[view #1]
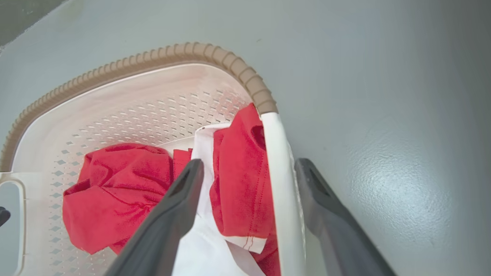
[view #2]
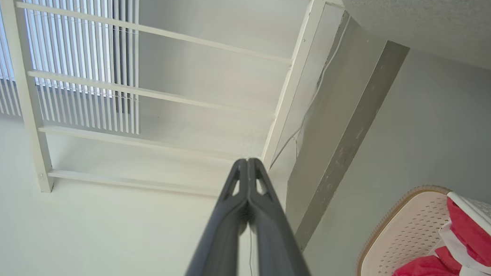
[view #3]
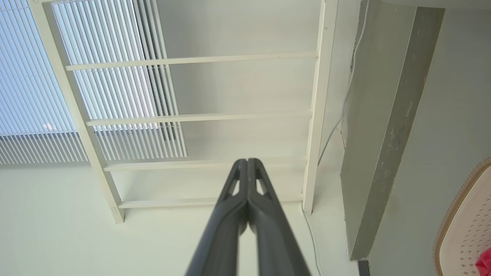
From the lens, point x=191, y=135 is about 1104 millimetres away.
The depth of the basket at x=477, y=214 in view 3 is 380 millimetres.
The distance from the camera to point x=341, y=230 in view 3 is 990 millimetres.
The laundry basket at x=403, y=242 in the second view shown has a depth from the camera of 441 millimetres.
